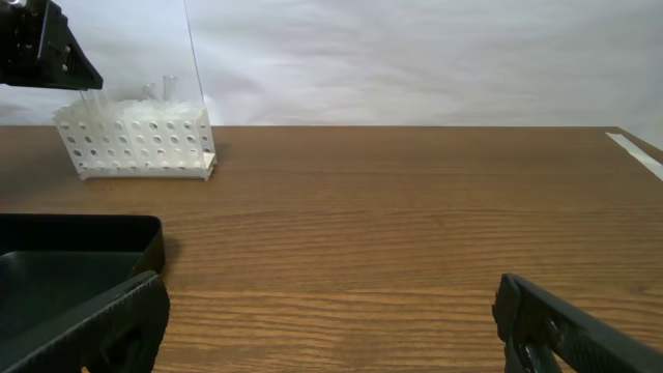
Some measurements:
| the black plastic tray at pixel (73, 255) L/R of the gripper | left |
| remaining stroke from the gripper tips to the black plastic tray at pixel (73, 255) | 18.9 cm |
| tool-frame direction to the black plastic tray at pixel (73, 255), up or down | down |
